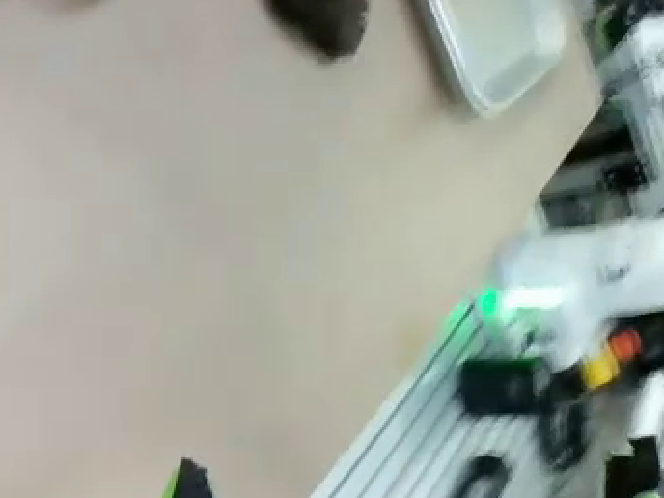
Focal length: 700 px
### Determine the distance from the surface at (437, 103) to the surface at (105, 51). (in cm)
32.0 cm

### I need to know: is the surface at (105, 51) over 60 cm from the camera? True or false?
False

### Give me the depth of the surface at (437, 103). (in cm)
58.7 cm

